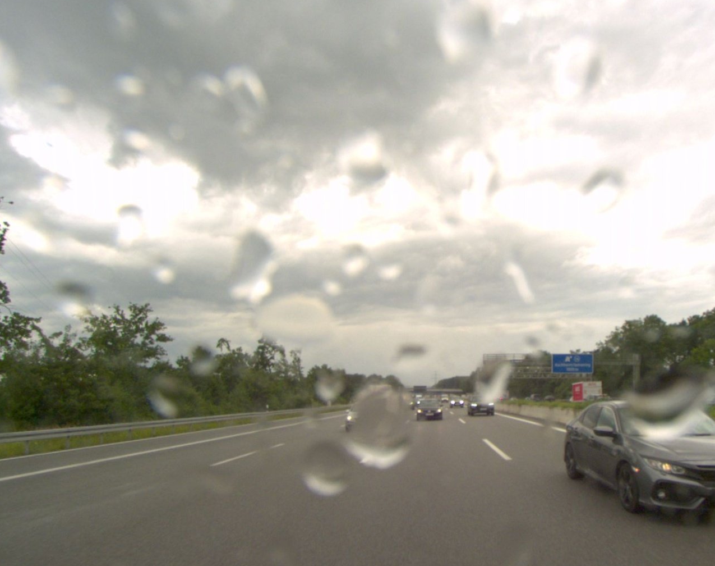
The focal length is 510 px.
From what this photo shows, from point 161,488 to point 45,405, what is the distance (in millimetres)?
21309

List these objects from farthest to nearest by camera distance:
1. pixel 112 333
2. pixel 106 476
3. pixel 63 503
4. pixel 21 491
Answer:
pixel 112 333
pixel 106 476
pixel 21 491
pixel 63 503

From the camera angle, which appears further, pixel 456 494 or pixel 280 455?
pixel 280 455

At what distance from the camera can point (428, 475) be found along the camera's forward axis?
9986 millimetres

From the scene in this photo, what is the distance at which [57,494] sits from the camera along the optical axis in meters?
10.00

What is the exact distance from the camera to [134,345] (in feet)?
138

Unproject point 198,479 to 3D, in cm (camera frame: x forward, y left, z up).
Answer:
(1085, 335, -423)

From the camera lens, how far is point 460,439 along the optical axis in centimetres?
1778

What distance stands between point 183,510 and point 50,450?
1545cm

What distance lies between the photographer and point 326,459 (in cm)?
1372

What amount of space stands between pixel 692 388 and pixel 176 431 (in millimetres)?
62507

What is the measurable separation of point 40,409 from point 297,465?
20.8 meters

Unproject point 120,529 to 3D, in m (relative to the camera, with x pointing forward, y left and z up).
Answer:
(6.82, 3.16, -3.33)

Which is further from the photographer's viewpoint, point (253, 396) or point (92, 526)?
point (253, 396)

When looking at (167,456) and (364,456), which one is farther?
(167,456)

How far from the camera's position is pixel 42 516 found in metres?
8.11

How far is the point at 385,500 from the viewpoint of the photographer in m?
7.73

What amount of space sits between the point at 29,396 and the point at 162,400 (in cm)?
1164

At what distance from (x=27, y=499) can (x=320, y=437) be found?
13.3m

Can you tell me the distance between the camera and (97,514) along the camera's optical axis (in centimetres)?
795

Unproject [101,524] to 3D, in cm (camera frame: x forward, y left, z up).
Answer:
(726, 360, -344)

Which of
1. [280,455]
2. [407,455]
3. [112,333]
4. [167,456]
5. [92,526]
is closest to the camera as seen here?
[92,526]

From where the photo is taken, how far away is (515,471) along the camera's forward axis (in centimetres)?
1006
